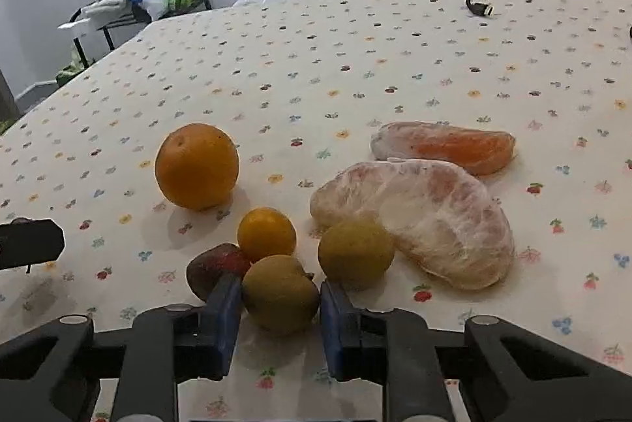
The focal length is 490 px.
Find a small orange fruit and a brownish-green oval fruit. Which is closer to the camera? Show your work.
Small orange fruit: at (195, 164), depth ≈ 22.0 cm
Brownish-green oval fruit: at (355, 250), depth ≈ 17.1 cm
Depths: 17.1 < 22.0
Closer to the camera: brownish-green oval fruit
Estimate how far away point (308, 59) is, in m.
0.36
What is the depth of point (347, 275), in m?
0.17
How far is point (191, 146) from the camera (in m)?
0.22
